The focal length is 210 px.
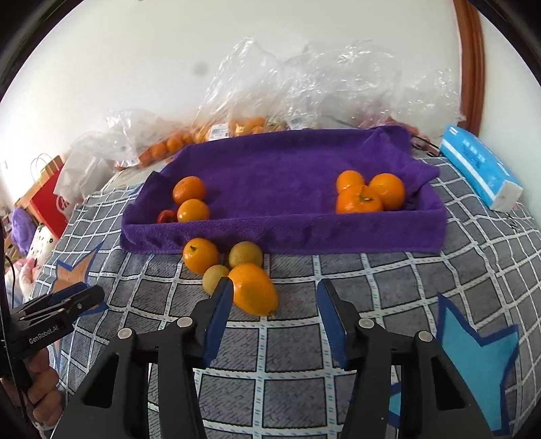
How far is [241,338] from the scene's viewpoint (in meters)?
0.13

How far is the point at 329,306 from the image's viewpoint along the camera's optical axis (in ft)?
0.30

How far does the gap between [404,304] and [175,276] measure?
19.5 cm

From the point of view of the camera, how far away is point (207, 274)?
5.98 inches

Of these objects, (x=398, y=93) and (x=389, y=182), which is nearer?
(x=389, y=182)

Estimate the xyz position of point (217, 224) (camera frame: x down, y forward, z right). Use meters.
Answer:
(-0.005, 0.166, -0.046)

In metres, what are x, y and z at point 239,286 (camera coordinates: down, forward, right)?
(0.038, 0.135, -0.024)

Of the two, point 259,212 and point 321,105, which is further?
point 321,105

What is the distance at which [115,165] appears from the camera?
1.316 ft

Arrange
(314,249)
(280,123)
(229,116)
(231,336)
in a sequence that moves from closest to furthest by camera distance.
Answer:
(231,336), (314,249), (280,123), (229,116)

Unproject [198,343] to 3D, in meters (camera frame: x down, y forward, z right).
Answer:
(0.043, 0.067, -0.029)

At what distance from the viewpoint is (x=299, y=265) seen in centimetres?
17.2

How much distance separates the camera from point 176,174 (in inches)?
10.76

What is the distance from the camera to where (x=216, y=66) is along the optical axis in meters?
0.35

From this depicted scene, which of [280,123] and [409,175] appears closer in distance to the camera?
[409,175]

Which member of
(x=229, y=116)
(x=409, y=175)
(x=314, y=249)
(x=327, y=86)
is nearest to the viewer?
(x=314, y=249)

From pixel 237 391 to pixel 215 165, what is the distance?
295 millimetres

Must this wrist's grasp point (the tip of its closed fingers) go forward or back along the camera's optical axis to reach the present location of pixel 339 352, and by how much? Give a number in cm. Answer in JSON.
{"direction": "back", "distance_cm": 6.1}

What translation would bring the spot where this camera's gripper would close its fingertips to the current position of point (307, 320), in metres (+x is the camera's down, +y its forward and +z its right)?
(0.027, 0.005, 0.021)

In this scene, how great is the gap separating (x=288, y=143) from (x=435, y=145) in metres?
0.30

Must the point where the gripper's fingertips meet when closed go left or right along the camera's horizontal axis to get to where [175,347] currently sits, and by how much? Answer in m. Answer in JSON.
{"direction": "left", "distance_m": 0.036}

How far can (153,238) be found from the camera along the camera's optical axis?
18.0 cm

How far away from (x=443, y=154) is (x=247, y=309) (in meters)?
0.39

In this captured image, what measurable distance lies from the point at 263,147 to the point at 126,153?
12.08 inches

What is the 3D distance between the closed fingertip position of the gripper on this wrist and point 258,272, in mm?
19

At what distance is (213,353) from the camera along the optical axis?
70 millimetres
